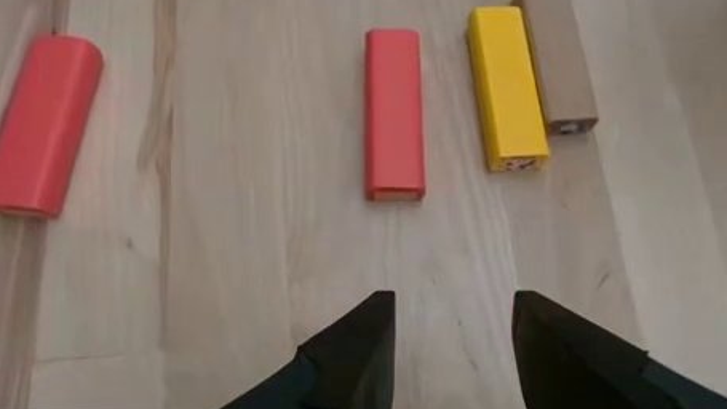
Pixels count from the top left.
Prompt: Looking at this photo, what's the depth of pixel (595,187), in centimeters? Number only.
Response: 22.1

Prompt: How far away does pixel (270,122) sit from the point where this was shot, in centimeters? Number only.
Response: 23.1

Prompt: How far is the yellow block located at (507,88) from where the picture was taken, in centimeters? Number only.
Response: 22.0

